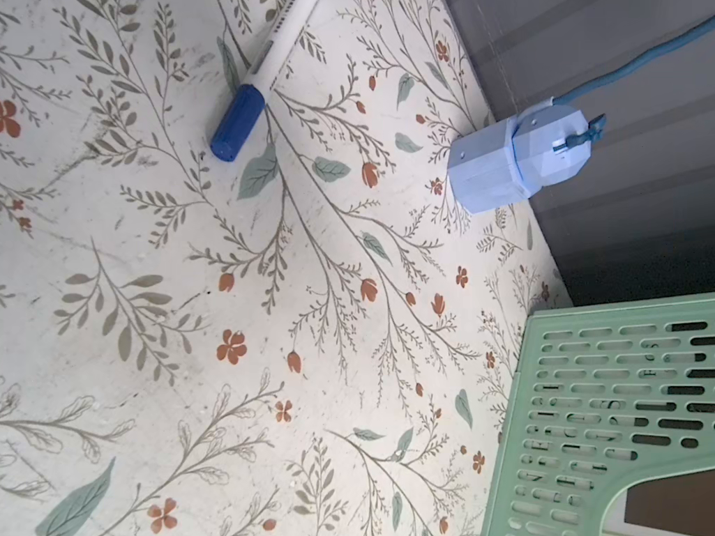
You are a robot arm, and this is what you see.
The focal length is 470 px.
Which is nearer to the camera, would you say: the blue marker near 271,59 or the mint-green file organiser near 705,378? Return JSON.
=> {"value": "blue marker"}
Depth reading at the small blue lamp near 516,160 in inches? Return JSON.
=> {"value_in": 14.1}
What's the distance from my viewpoint to the spot at 81,440 in inches? Return JSON.
=> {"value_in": 7.3}
What is the distance between the camera and the spot at 616,198 in inches? Return JSON.
=> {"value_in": 18.8}
